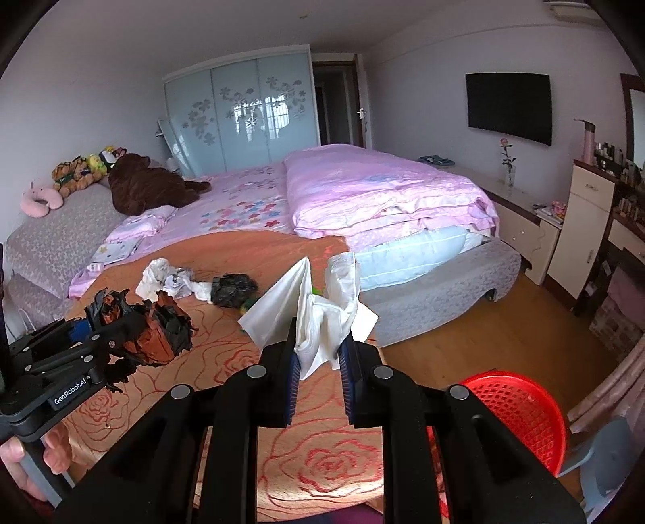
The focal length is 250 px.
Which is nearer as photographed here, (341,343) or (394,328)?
(341,343)

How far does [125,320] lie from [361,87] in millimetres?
4370

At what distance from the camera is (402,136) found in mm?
2958

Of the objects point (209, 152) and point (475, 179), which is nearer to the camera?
point (475, 179)

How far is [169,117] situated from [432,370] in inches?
165.45

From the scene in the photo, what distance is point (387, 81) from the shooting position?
2764 millimetres

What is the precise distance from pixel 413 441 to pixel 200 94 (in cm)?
407.7

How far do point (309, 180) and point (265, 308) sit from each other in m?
0.925

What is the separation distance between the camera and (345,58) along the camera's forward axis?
116.13 inches

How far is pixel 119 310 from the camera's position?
139 mm

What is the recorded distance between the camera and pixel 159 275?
35.4cm

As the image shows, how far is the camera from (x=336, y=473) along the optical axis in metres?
0.149

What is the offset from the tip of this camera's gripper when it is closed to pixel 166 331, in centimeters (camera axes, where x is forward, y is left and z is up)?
(3.1, 12.0, -1.5)

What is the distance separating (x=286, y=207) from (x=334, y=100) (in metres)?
3.411

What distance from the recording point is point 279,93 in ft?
9.673

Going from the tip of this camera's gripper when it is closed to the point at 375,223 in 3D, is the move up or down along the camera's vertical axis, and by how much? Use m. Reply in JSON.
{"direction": "up", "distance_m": 0.178}

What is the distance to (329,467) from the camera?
0.154m

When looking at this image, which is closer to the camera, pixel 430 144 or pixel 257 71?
pixel 430 144

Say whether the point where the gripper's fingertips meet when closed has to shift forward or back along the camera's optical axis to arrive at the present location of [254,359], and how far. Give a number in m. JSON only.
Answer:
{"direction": "forward", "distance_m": 0.132}

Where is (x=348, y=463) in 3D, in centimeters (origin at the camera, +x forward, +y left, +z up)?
(15.6, -2.4, -16.3)

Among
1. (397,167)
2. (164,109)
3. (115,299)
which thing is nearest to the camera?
(115,299)

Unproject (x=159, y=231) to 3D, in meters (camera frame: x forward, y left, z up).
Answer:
(1.068, 0.824, 0.172)

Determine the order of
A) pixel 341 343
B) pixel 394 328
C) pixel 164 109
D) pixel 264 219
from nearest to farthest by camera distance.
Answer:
pixel 341 343 < pixel 394 328 < pixel 264 219 < pixel 164 109

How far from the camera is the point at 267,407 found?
0.216ft

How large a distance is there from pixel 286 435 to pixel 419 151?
3.255 metres

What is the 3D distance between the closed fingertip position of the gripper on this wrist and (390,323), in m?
0.797

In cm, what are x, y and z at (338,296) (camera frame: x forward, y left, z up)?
(10.9, -0.8, -1.3)
